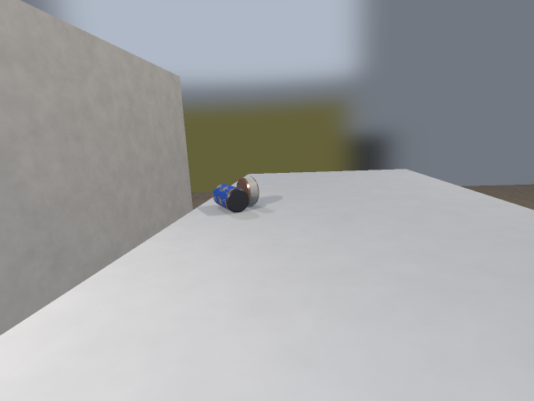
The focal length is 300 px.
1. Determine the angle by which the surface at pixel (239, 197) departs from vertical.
0°
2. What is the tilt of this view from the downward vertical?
78°
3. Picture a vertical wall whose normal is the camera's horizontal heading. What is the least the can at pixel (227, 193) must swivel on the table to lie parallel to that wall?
62°
